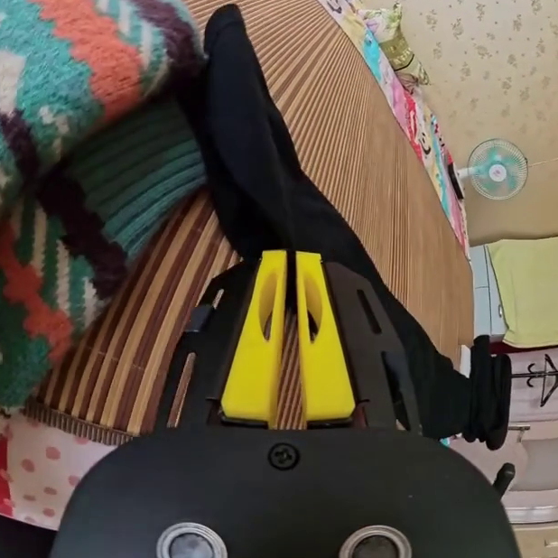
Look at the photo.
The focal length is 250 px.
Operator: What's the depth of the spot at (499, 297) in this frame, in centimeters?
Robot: 156.1 cm
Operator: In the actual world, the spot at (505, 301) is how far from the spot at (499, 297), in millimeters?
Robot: 55 mm
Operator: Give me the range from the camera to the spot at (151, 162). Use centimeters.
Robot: 12.7 cm
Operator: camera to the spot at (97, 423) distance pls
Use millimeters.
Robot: 111 mm
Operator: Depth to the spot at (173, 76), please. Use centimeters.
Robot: 10.4 cm
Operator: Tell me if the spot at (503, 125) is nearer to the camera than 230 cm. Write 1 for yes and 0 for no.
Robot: 1
